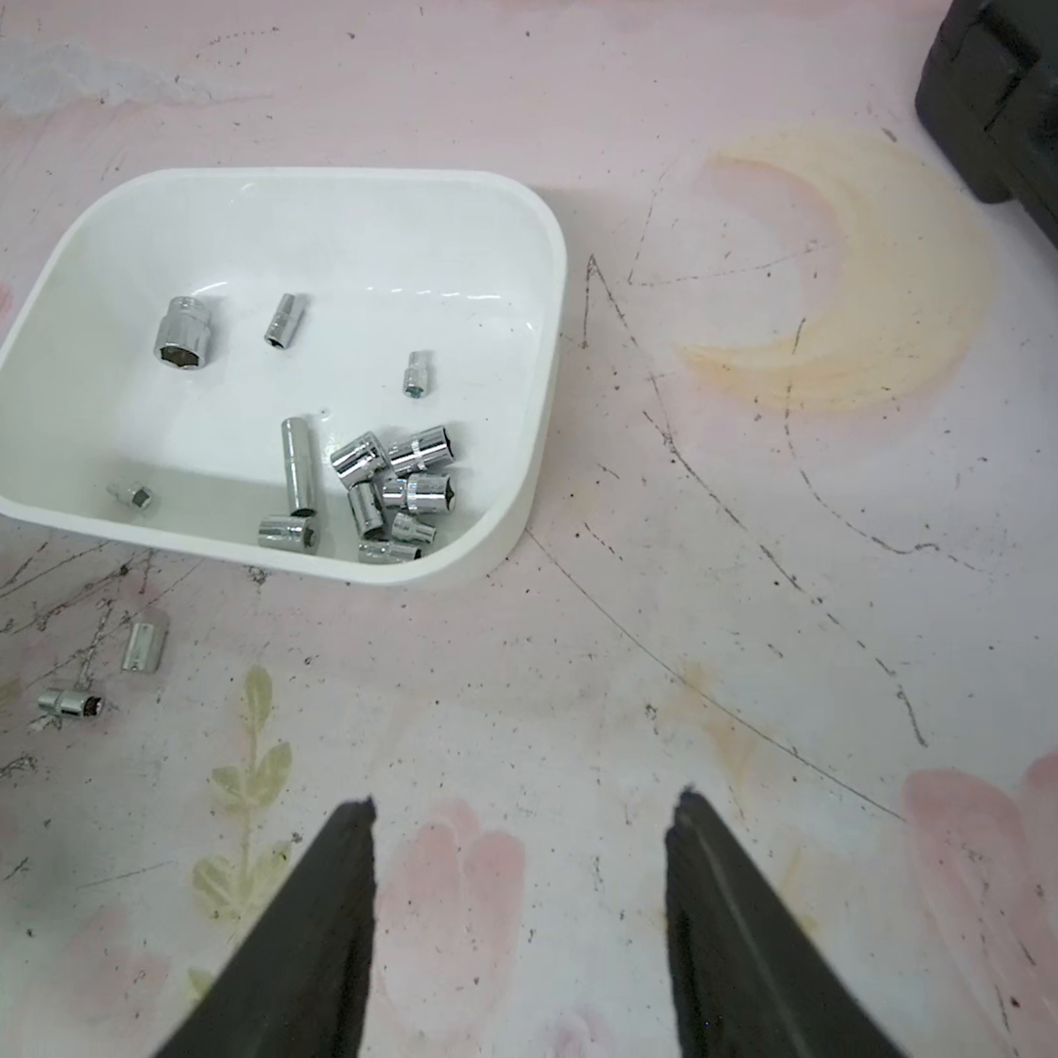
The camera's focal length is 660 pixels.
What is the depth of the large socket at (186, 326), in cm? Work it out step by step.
Actual size ~ 3.5 cm
Edges: (177, 366), (194, 297)
Apparent size = sqrt((194 - 177)**2 + (366 - 297)**2) = 71 px
Distance = focal length * actual size / apparent size = 660 * 3.5 / 71 = 32.5 cm
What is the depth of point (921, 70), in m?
0.307
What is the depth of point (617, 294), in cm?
32.0
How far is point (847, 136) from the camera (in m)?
0.329
